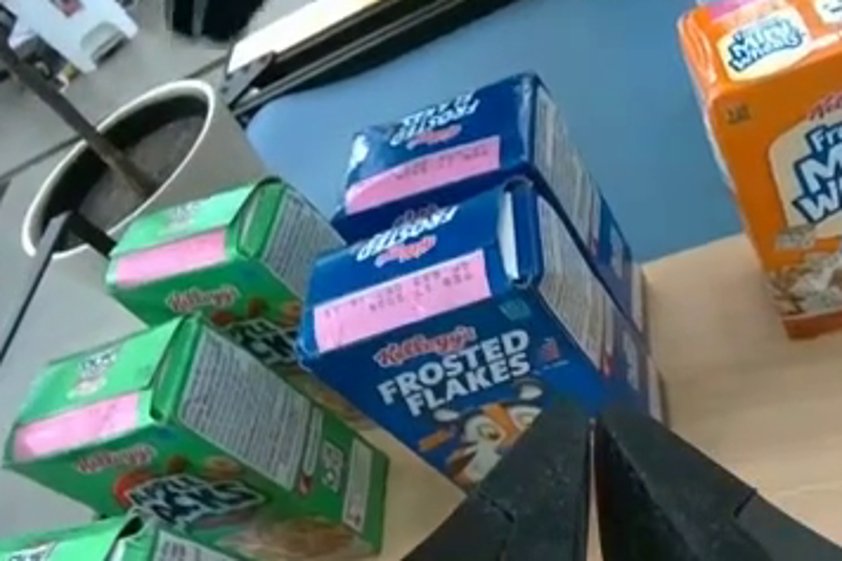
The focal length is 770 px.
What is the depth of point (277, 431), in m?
0.267
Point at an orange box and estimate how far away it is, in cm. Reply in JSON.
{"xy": [840, 60], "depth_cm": 19.1}
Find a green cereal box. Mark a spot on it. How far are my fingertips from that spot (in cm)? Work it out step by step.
Where the fingertips would meet: pixel (591, 427), depth ≈ 11.0 cm
Green cereal box: pixel (164, 431), depth ≈ 23.1 cm
Forward = object depth - fingertip depth = 23.1 - 11.0 = 12.1 cm
Right of the fingertips ≈ -11.8 cm
Down from the fingertips ≈ 2.3 cm
Straight-line distance = sqrt(forward^2 + right^2 + down^2) = sqrt(12.1^2 + (-11.8)^2 + 2.3^2) = 17.1 cm
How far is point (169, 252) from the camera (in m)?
0.270
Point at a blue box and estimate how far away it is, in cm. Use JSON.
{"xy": [483, 140], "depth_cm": 23.2}
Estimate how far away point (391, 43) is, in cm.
62.5
